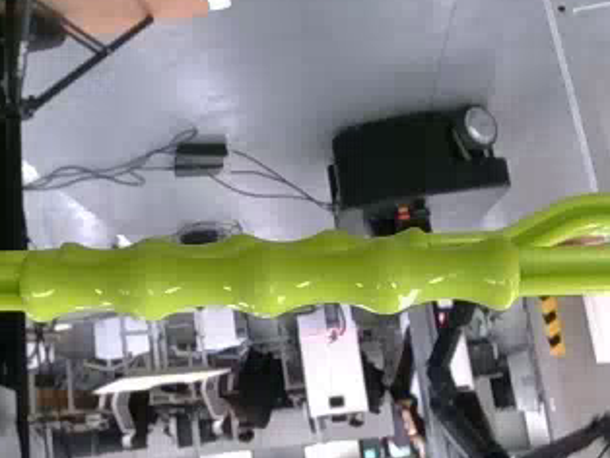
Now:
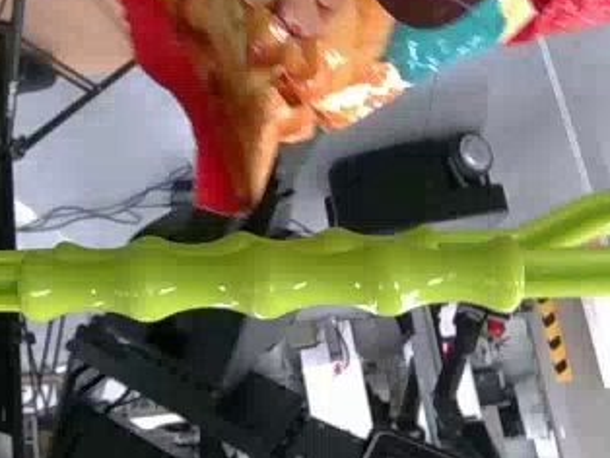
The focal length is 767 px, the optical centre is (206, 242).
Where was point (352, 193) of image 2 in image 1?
[354, 162]
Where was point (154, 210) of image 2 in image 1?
[157, 173]
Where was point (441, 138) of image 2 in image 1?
[447, 110]
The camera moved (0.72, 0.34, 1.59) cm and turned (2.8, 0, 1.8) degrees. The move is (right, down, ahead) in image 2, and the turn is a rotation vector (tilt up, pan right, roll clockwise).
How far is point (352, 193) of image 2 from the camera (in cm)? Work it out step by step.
Match in image 1: (354, 162)
Lens distortion: small
Without the rotation = (354, 162) rotated by (-2.8, 0, -1.8) degrees = (351, 195)
Shift in y = 195 - 193 = 2 px, too small to triangulate
Estimated depth ≈ 267.2 cm
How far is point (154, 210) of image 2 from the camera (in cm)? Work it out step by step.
Match in image 1: (157, 173)
Lens distortion: small
Without the rotation = (157, 173) rotated by (-2.8, 0, -1.8) degrees = (156, 212)
Shift in x = 156 - 154 = 2 px, too small to triangulate
Estimated depth ≈ 302.4 cm
